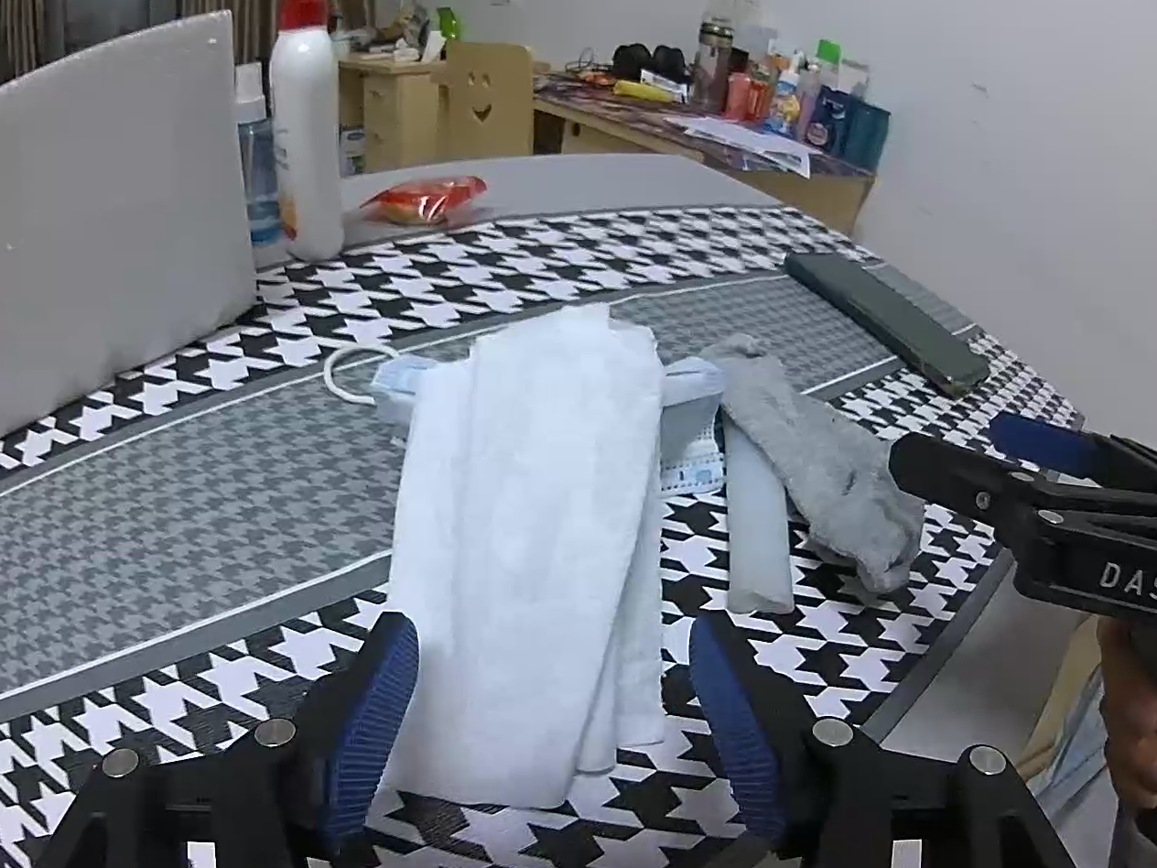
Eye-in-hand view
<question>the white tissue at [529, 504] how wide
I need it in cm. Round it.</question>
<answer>I'd estimate 7 cm.</answer>
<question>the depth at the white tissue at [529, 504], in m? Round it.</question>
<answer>The white tissue at [529, 504] sits about 0.14 m away.</answer>
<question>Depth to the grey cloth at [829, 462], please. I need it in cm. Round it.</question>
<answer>It's roughly 21 cm from the lens.</answer>
